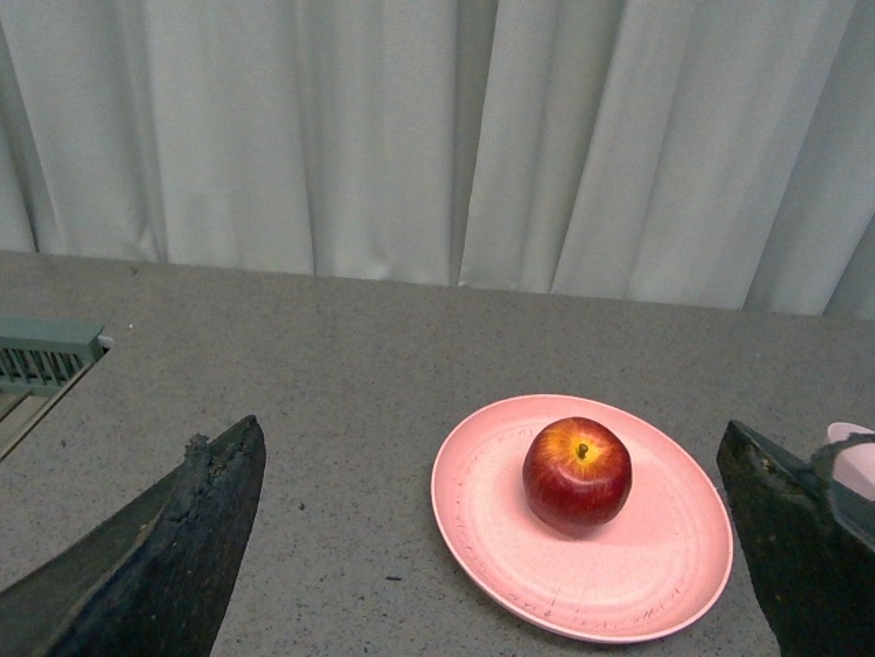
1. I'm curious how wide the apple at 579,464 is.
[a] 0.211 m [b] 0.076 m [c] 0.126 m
[b] 0.076 m
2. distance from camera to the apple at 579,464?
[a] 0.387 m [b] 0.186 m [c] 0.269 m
[a] 0.387 m
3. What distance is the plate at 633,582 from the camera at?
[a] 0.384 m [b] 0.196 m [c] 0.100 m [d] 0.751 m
[a] 0.384 m
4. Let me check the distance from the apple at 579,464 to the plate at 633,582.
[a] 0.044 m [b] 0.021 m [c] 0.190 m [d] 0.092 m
[d] 0.092 m
